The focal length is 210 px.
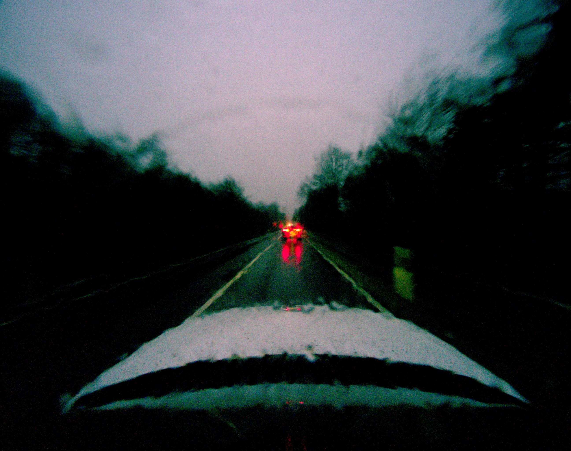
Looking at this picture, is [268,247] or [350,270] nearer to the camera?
[350,270]

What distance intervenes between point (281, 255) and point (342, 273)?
44.5 ft

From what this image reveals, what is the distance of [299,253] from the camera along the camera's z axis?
19.9 metres

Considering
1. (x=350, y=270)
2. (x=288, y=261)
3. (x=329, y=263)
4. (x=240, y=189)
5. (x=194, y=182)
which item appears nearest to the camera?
(x=350, y=270)

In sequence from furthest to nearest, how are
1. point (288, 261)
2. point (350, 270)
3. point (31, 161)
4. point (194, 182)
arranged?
point (194, 182), point (288, 261), point (31, 161), point (350, 270)

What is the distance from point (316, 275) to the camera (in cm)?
661

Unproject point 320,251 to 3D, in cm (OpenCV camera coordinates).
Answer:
(179, 157, 1240)

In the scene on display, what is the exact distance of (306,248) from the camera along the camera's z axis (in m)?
19.9

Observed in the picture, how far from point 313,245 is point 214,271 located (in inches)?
386

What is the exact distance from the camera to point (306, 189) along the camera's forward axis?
41.5m

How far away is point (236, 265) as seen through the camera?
8.56 m

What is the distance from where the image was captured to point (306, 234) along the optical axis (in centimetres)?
2016

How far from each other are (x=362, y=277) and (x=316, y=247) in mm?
8334

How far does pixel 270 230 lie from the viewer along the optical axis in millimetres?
54552

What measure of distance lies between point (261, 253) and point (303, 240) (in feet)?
28.8

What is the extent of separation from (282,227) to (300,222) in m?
1.78

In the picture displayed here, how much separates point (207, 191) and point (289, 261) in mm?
20972

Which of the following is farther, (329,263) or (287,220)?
(287,220)

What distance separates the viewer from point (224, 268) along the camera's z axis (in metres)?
7.94

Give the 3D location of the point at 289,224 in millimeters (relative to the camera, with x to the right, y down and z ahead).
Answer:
(5, 21, 20357)

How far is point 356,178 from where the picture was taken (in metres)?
25.8

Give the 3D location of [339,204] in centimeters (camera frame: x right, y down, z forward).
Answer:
(1001, -394, 4305)

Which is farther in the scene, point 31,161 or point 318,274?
point 31,161
